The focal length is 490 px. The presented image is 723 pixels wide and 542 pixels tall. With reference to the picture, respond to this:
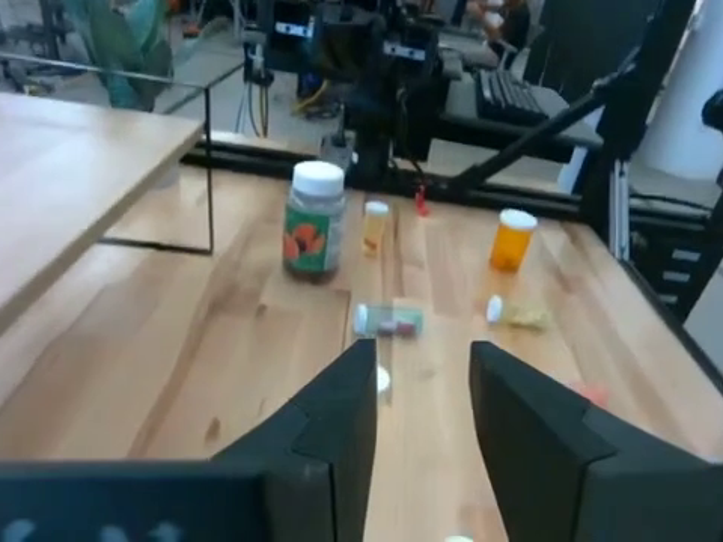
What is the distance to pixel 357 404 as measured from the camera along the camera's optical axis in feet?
0.25

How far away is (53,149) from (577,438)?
458 millimetres

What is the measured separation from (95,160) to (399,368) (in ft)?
1.02

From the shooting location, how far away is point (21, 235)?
295mm

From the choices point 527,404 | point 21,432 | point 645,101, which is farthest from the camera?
point 645,101

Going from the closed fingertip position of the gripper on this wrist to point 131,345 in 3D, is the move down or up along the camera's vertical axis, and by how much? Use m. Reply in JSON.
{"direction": "down", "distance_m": 0.046}

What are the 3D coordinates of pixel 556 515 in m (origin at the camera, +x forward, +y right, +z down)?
(0.063, 0.026, 0.032)

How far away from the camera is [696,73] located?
3362 millimetres

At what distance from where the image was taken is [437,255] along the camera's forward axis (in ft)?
2.04

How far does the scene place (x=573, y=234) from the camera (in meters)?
0.72

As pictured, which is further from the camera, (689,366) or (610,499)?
(689,366)

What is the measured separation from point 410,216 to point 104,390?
0.45 meters

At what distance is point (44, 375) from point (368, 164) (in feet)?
1.70

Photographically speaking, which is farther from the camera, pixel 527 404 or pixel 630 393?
pixel 630 393

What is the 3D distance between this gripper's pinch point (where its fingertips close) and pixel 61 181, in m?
0.35

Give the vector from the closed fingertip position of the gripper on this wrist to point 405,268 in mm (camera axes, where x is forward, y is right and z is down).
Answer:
(479, 40, -23)

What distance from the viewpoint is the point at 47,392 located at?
0.39m

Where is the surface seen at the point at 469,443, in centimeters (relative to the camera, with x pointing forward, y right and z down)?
(38.6, 8.7, 13.8)

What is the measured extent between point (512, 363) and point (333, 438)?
1.60 inches

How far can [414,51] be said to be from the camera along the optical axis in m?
0.64

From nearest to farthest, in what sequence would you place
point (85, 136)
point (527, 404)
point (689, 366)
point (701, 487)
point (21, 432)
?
1. point (701, 487)
2. point (527, 404)
3. point (21, 432)
4. point (85, 136)
5. point (689, 366)

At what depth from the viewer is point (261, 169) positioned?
755mm

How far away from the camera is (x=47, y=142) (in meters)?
0.41

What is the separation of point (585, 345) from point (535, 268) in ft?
0.47

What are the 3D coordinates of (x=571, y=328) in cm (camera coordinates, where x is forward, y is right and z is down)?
(53.4, 23.5, 6.5)

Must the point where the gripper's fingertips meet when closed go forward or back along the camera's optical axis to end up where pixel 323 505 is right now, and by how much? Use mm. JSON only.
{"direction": "back", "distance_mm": 55}

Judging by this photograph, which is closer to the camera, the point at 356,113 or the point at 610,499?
the point at 610,499
